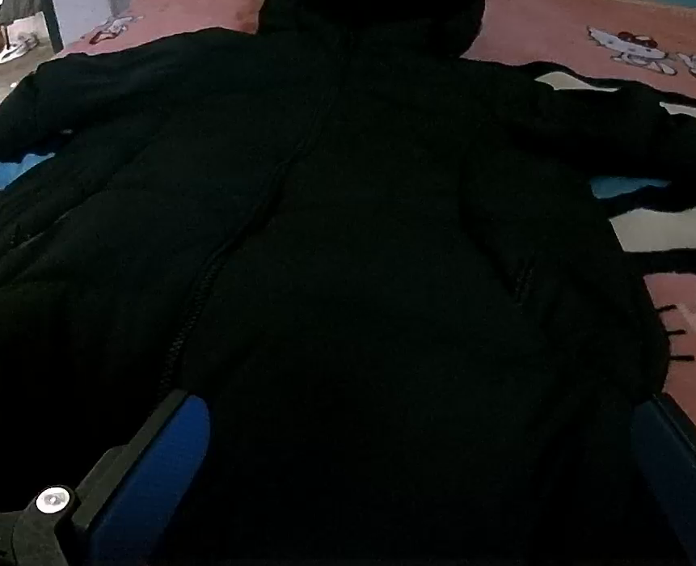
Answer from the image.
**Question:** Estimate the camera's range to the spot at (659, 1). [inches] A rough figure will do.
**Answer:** 35 in, roughly.

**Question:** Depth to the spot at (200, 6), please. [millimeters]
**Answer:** Approximately 820 mm.

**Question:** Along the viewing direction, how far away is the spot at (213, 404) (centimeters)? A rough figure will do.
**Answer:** Its depth is about 20 cm.

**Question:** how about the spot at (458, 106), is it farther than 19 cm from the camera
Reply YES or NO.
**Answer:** YES.

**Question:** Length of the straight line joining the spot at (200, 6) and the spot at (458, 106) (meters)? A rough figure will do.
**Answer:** ~0.64 m

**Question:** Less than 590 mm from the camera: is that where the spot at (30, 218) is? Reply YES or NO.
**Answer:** YES.

